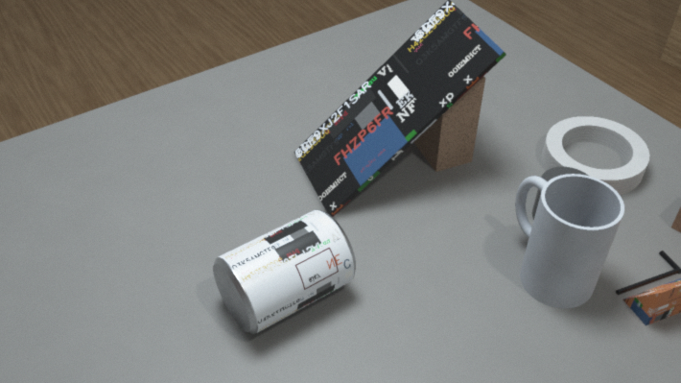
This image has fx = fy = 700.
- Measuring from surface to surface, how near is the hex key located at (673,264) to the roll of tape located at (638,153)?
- 8.5 centimeters
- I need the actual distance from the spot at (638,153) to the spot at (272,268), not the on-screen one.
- 43.4 centimeters
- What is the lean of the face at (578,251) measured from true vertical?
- 0 deg
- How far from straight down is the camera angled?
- 47 deg
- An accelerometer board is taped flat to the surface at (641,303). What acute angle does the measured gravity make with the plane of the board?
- 0 deg
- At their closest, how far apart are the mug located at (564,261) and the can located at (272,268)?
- 15.8 centimeters
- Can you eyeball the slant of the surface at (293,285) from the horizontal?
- 61 deg
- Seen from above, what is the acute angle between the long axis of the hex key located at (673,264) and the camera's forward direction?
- 68 deg
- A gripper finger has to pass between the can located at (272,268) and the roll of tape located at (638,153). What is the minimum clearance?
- 27.0 centimeters
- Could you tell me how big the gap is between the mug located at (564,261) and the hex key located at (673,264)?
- 1.9 centimeters
